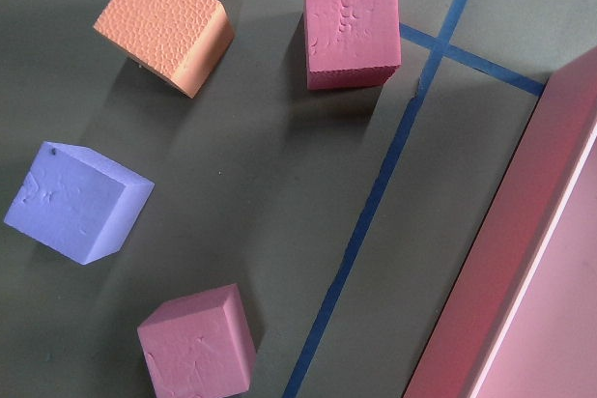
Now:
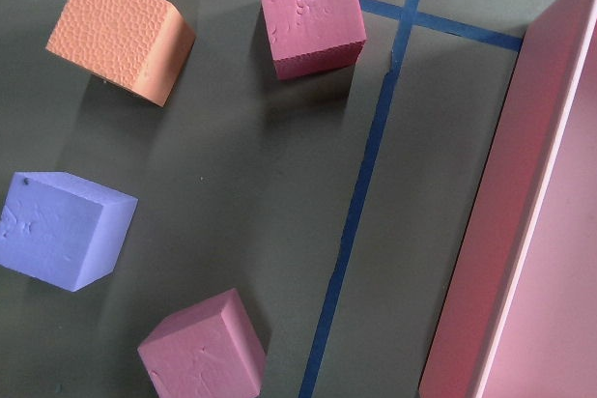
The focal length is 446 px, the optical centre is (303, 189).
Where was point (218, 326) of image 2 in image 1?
[219, 318]
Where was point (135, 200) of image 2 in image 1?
[152, 184]
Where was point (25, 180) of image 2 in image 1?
[53, 150]
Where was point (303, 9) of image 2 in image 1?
[345, 27]
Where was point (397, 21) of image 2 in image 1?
[429, 51]
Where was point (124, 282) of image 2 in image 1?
[128, 262]
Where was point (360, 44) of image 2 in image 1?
[394, 68]
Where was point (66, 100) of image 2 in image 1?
[99, 79]
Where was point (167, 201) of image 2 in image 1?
[183, 190]
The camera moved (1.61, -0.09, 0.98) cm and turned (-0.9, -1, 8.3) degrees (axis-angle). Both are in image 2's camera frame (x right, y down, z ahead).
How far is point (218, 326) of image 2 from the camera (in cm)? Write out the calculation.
Match in image 1: (219, 318)
Lens distortion: small
Without the rotation = (219, 318) rotated by (0.9, 1, -8.3) degrees = (246, 320)
Disparity in x = 246 - 218 = 28 px
Pixels from centre = 246 - 303 = -57 px
Depth = (focal length * move right - pixels from centre * move ahead) / disparity = (446 * 1.61 - (-57) * 0.98) / 28 = (718.06 - (-55.86)) / 28 = 773.92 / 28 = 27.6 cm
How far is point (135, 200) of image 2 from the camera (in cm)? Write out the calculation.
Match in image 1: (152, 184)
Lens distortion: small
Without the rotation = (152, 184) rotated by (0.9, 1, -8.3) degrees = (161, 198)
Disparity in x = 161 - 135 = 26 px
Pixels from centre = 161 - 303 = -142 px
Depth = (focal length * move right - pixels from centre * move ahead) / disparity = (446 * 1.61 - (-142) * 0.98) / 26 = (718.06 - (-139.16)) / 26 = 857.22 / 26 = 33.0 cm
